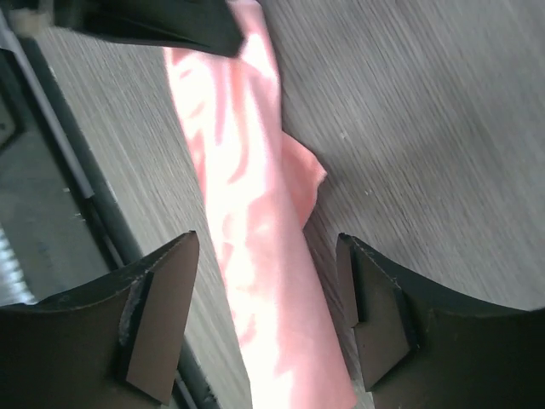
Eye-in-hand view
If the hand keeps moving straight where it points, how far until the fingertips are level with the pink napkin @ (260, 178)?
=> I'd say 1.7 inches.
